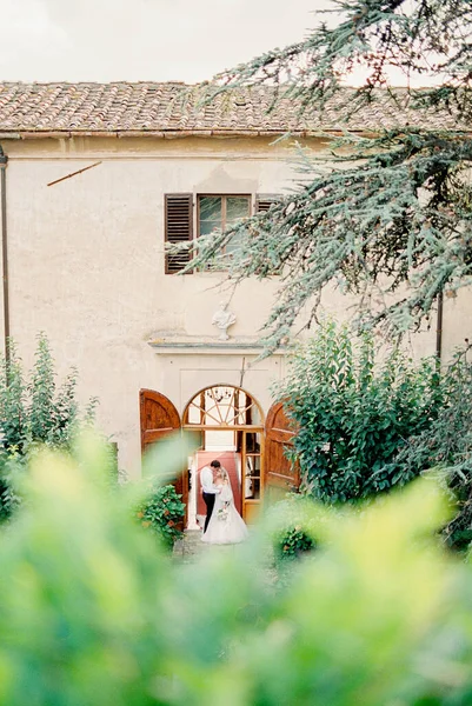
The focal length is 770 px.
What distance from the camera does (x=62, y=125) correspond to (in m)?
11.4

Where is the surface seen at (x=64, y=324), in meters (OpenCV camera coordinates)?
(-2.66, -0.45, 11.98)

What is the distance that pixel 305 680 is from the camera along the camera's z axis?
89 cm

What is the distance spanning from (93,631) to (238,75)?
19.9 ft

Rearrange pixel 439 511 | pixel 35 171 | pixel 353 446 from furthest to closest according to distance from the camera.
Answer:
1. pixel 35 171
2. pixel 353 446
3. pixel 439 511

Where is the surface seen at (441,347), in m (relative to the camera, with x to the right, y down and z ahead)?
(3.19, -0.08, 11.99)

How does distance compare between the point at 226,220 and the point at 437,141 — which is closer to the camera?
the point at 437,141

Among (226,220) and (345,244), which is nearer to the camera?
(345,244)

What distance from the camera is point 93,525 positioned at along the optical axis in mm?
1048

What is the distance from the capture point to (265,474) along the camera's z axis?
471 inches

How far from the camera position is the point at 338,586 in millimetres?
944

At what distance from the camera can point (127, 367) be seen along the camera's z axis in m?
12.0

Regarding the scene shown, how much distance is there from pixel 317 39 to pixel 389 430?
4.00 meters

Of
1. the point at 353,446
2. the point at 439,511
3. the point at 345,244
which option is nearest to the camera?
the point at 439,511

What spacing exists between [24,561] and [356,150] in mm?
6525

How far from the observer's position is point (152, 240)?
11.9m

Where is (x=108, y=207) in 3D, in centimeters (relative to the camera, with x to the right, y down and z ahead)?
(-194, -222, 1184)

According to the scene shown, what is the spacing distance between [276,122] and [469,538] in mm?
8381

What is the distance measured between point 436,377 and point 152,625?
7907 mm

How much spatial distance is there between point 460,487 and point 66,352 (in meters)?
7.32

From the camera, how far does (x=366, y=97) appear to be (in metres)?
7.43

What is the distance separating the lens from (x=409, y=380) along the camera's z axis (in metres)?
8.50

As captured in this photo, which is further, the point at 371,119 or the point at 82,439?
the point at 371,119
